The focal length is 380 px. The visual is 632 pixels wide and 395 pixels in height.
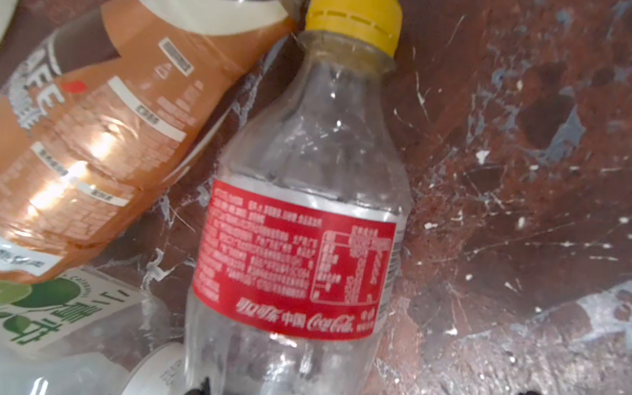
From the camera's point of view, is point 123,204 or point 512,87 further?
point 123,204

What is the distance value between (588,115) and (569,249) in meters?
0.04

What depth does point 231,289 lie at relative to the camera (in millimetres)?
103

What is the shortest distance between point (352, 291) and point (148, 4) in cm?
10.1

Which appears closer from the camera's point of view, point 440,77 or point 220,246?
point 220,246

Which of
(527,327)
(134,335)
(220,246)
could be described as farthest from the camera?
(134,335)

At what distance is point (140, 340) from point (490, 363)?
14.1 cm

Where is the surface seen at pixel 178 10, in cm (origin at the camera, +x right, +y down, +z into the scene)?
(-4.1, -5.4, 12.1)

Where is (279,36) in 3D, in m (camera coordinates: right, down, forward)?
(-0.012, -0.052, 0.132)

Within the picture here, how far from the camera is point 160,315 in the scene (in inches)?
7.49

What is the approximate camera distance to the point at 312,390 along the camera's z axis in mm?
107

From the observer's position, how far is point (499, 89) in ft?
0.40

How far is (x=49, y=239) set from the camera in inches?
5.61

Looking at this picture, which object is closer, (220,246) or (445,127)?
(220,246)

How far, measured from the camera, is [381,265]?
107 mm

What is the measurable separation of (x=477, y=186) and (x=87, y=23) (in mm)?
135

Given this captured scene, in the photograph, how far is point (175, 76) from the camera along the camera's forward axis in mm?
125

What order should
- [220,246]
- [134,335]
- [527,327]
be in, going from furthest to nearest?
[134,335], [527,327], [220,246]

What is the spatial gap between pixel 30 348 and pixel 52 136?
0.07 meters

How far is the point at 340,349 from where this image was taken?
0.345 ft

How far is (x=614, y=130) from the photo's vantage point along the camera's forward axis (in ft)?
0.36

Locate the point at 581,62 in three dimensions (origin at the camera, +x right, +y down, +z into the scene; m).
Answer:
(0.083, -0.039, 0.110)
